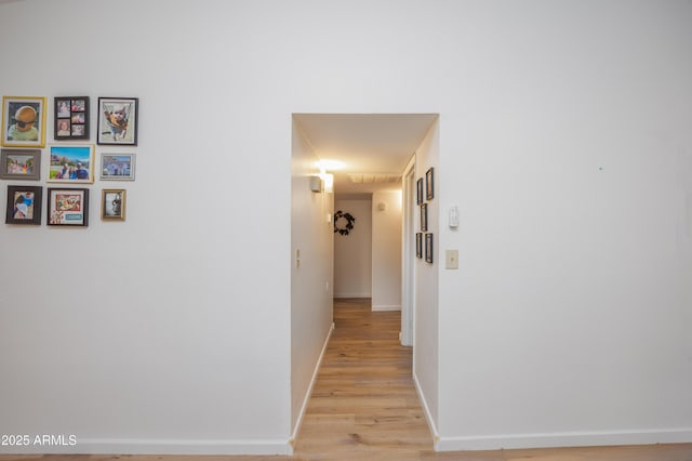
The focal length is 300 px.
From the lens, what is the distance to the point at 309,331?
96.2 inches

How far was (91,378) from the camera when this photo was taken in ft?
5.87

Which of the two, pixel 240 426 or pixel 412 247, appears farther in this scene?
pixel 412 247

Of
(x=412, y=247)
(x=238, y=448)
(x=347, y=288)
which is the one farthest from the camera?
(x=347, y=288)

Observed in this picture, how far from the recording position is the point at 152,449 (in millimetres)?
1774

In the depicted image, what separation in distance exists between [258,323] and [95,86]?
1.69 meters

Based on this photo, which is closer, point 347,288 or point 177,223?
point 177,223

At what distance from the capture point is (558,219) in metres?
1.82

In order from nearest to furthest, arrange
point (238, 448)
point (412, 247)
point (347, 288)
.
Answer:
point (238, 448)
point (412, 247)
point (347, 288)

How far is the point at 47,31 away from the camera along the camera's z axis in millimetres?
1793

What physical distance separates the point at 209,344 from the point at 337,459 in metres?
0.99

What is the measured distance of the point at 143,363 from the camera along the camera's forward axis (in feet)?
5.88

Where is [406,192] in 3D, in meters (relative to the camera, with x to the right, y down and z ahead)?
(0.68, -0.43, 3.44)

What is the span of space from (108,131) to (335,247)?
16.2 feet

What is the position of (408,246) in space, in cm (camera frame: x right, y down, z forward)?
(70, 18, 340)

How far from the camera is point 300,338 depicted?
6.79ft

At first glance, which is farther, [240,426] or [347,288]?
[347,288]

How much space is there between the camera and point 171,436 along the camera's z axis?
179 cm

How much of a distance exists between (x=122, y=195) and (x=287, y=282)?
108 cm

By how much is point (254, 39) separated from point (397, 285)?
4.28 metres

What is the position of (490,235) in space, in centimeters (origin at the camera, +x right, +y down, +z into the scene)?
(86, 3, 181)

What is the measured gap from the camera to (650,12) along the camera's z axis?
1.83 m

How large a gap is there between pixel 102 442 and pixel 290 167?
1945 millimetres
